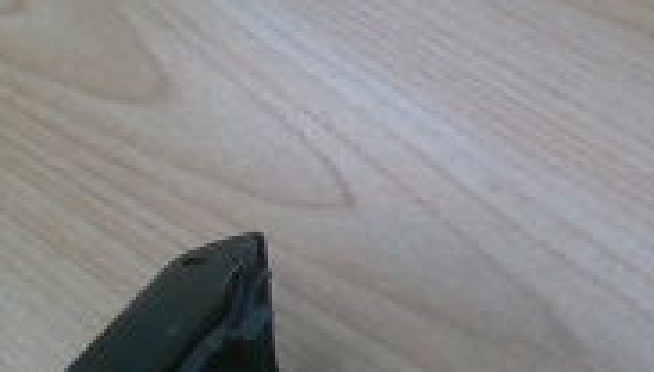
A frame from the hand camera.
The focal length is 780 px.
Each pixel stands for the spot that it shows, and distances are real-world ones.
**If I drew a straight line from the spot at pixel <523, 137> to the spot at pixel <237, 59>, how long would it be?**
52 millimeters

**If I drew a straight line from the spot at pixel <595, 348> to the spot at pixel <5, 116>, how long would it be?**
103 millimeters

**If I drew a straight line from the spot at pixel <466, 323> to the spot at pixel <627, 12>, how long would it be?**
67 millimeters

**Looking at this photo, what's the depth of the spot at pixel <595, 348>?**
102 millimeters

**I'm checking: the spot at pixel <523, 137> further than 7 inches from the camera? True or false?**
false

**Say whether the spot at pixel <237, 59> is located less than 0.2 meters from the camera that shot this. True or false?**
true

